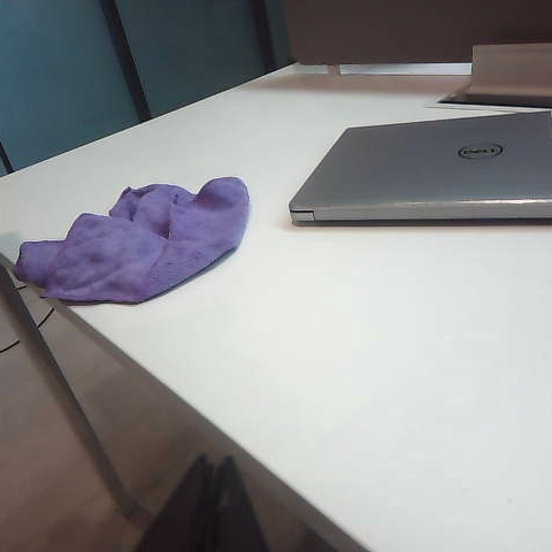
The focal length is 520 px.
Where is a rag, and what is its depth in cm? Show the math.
Pixel: (140, 242)
Endpoints: (41, 296), (247, 187)
Apparent size = sqrt((247 - 41)^2 + (296 - 187)^2) = 233 px
True size: about 23.0 cm
Depth = focal length * true size / apparent size = 520 * 23.0 / 233 = 51.3 cm
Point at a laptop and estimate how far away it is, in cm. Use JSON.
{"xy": [467, 167], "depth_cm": 48.3}
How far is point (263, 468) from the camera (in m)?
0.27
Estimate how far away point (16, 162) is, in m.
2.70
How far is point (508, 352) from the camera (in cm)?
30.2
